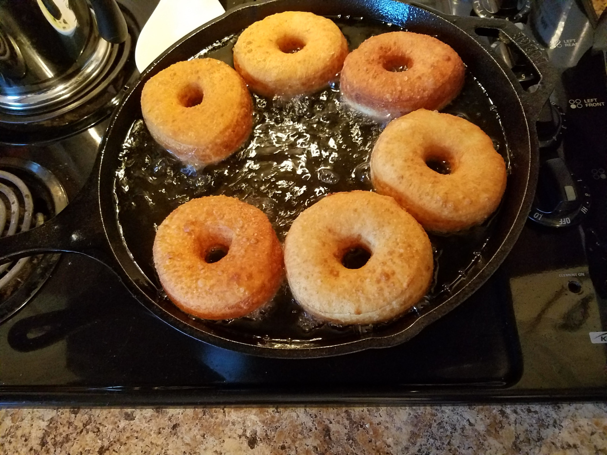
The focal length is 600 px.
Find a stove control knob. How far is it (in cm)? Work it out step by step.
Location: (559, 196)
Edge pixels: (555, 157), (562, 227)
Span in pixels = √((562 − 555)² + (227 − 157)²) = 70 px
True span ≈ 4.7 cm
Distance from the camera = focal length × true span ÷ span in pixels = 600 × 4.7 ÷ 70 = 40.3 cm
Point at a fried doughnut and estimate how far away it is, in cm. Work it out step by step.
Location: (368, 281)
Edge pixels: (285, 252), (433, 265)
Span in pixels = √((433 − 285)² + (265 − 252)²) = 149 px
True span ≈ 9.3 cm
Distance from the camera = focal length × true span ÷ span in pixels = 600 × 9.3 ÷ 149 = 37.4 cm
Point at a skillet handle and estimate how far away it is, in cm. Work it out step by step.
Location: (529, 52)
Edge pixels: (472, 16), (548, 96)
Span in pixels = √((548 − 472)² + (96 − 16)²) = 110 px
True span ≈ 7.6 cm
Distance from the camera = focal length × true span ÷ span in pixels = 600 × 7.6 ÷ 110 = 41.5 cm
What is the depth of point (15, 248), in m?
0.36
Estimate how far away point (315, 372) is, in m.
0.38
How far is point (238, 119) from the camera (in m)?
0.44
